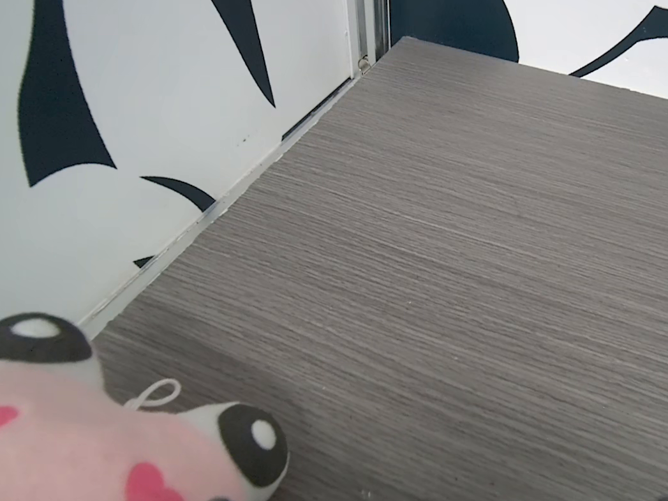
| pixel [190, 104] observed depth (m) | 0.321 |
| pixel [216, 5] observed depth (m) | 0.318 |
| pixel [347, 209] depth value (m) | 0.279 |
| pixel [288, 142] z distance from camera (m) | 0.406 |
| pixel [94, 467] / pixel [347, 209] distance (m) | 0.200 |
| pixel [216, 5] ↔ pixel [288, 142] distance (m) | 0.113 |
| pixel [355, 470] depth from viewpoint (m) | 0.164 |
